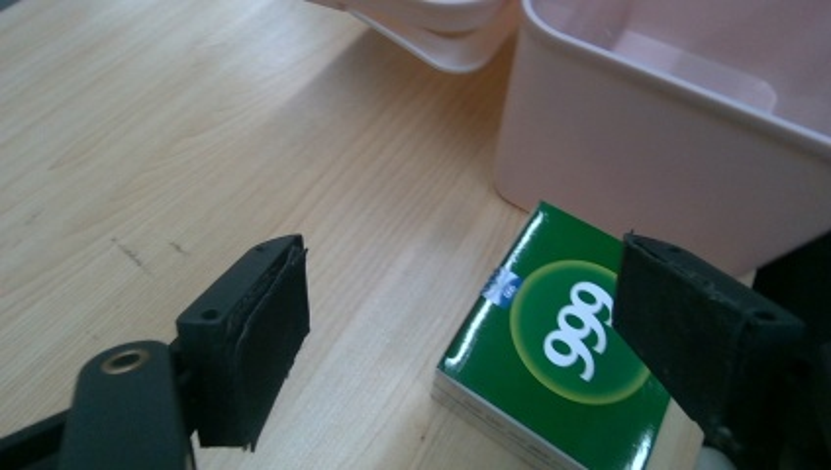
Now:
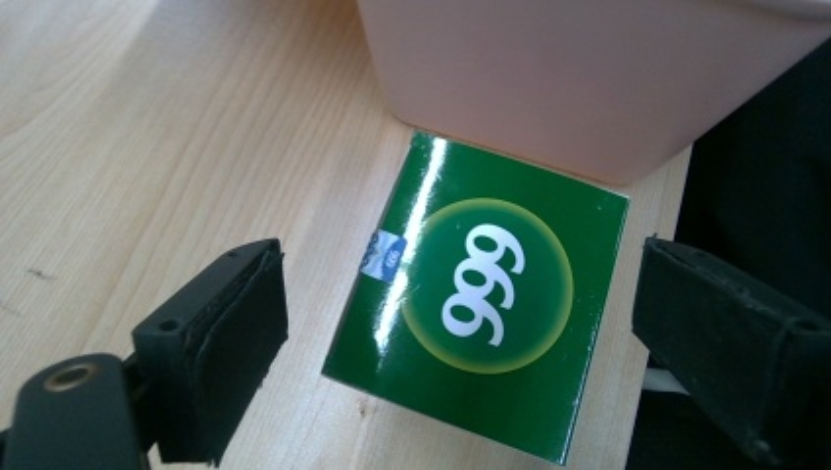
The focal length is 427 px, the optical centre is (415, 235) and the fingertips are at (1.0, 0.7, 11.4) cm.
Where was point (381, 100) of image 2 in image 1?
[489, 177]
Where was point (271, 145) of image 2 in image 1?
[390, 192]
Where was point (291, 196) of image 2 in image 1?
[398, 236]
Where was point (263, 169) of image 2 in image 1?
[380, 209]
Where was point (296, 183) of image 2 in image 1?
[405, 226]
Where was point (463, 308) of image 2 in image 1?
[562, 343]
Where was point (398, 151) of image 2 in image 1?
[496, 221]
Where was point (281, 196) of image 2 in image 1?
[389, 234]
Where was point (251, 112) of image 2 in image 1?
[379, 163]
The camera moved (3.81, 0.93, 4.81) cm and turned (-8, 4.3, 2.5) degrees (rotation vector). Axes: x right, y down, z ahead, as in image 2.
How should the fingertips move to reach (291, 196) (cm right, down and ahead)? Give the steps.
In image 1: (398, 236)
Lens distortion: small
Without the rotation = (398, 236) rotated by (8, -4.3, -2.5) degrees = (364, 177)
Shift in x = 364 - 291 = 73 px
Pixels from centre = 364 - 415 = -51 px
Depth = (focal length * move right - pixels from centre * move ahead) / shift = (427 * 3.81 - (-51) * 4.81) / 73 = (1626.87 - (-245.31)) / 73 = 1872.18 / 73 = 25.6 cm
Right of the camera = (x - centre x) * depth / focal length = (291 - 415) * 25.6 / 427 = -7.4 cm
Down from the camera = (y - centre y) * depth / focal length = (196 - 235) * 25.6 / 427 = -2.3 cm
Offset = (right, down, depth) - fingertips = (-7.4, -2.3, 25.6) - (1.0, 0.7, 11.4) = (-8.4, -3.0, 14.2) cm
Is that point where the fingertips would close? no
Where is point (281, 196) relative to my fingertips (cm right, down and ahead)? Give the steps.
In image 1: (389, 234)
Lens distortion: small
Without the rotation = (389, 234) rotated by (8, -4.3, -2.5) degrees = (355, 176)
Shift in x = 355 - 281 = 74 px
Pixels from centre = 355 - 415 = -60 px
Depth = (focal length * move right - pixels from centre * move ahead) / shift = (427 * 3.81 - (-60) * 4.81) / 74 = (1626.87 - (-288.6)) / 74 = 1915.47 / 74 = 25.9 cm
Right of the camera = (x - centre x) * depth / focal length = (281 - 415) * 25.9 / 427 = -8.1 cm
Down from the camera = (y - centre y) * depth / focal length = (196 - 235) * 25.9 / 427 = -2.4 cm
Offset = (right, down, depth) - fingertips = (-8.1, -2.4, 25.9) - (1.0, 0.7, 11.4) = (-9.1, -3.1, 14.5) cm
Is that point where the fingertips would close? no
